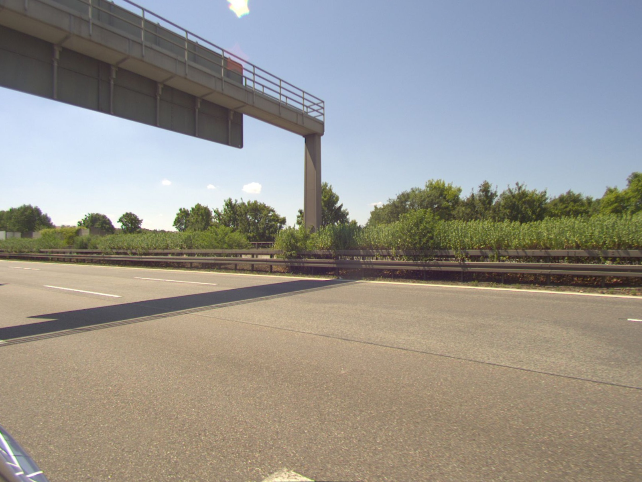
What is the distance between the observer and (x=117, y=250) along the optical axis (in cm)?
2914

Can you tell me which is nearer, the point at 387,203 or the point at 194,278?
the point at 194,278

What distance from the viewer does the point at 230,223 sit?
54.8 meters

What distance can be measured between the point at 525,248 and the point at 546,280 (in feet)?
3.86

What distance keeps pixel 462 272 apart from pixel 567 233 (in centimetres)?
334

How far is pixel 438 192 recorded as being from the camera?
38.2 metres

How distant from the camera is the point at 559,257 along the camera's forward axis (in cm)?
1233

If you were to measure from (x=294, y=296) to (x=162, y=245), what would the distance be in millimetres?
17098

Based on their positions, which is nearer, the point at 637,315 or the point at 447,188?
the point at 637,315

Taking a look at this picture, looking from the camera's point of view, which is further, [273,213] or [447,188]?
[273,213]

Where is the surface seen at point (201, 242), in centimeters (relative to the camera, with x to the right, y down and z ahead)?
(-703, 9, 2343)

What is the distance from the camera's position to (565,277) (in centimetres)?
1261

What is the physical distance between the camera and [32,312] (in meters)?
9.23

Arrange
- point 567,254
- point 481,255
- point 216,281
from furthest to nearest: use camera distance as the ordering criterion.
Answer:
1. point 216,281
2. point 481,255
3. point 567,254

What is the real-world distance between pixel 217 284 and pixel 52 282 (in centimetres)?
805

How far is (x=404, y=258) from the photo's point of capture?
48.8 feet

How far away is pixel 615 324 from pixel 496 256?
20.5ft

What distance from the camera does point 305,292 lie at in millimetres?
12151

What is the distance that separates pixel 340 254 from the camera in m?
16.6

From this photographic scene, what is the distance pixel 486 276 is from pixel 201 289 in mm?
9688

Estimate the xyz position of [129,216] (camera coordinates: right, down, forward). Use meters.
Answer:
(-37.95, -4.74, 79.01)

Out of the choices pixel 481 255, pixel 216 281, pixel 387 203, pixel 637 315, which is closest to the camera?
pixel 637 315

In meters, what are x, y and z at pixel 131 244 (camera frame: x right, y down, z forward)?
(-13.31, 0.25, 27.99)
